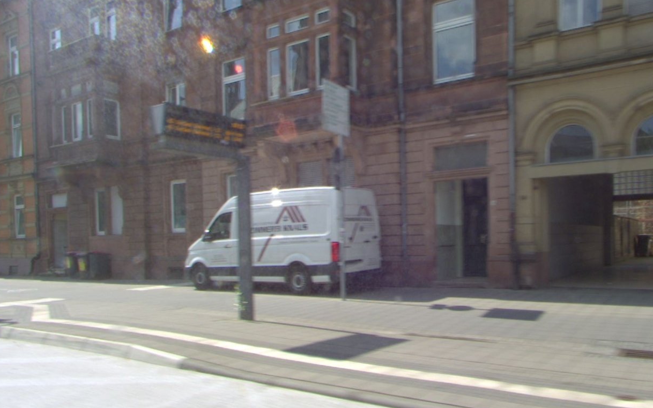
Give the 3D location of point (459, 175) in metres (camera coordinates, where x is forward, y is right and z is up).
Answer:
(13.16, 3.39, 0.70)

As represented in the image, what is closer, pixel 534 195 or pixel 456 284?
pixel 534 195

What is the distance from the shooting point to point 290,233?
511 inches

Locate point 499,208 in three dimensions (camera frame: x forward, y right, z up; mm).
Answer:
(12460, 4227, -99)

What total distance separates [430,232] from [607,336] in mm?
6943

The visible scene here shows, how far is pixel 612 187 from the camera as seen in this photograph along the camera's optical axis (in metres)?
21.2

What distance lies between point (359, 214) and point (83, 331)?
6.70 meters

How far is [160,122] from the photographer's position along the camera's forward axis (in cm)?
818

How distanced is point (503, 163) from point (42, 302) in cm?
1150

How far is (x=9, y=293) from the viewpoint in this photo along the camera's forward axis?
16.1 meters

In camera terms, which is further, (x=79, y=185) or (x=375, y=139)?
(x=79, y=185)

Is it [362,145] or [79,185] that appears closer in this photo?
[362,145]

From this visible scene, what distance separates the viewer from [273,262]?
13.3 meters

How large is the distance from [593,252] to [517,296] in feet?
32.2

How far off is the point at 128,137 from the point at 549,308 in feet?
56.9

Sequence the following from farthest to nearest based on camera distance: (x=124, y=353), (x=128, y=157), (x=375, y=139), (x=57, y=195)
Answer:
1. (x=57, y=195)
2. (x=128, y=157)
3. (x=375, y=139)
4. (x=124, y=353)

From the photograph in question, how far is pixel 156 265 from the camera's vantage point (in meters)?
20.4

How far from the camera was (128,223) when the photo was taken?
69.7ft

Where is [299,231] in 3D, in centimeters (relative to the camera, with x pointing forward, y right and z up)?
(1282, -61, -65)

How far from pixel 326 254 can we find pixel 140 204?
11.1 metres

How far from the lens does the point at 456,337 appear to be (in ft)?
24.3

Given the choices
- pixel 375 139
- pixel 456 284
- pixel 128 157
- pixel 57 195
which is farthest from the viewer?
pixel 57 195

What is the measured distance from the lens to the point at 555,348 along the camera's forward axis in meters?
6.38
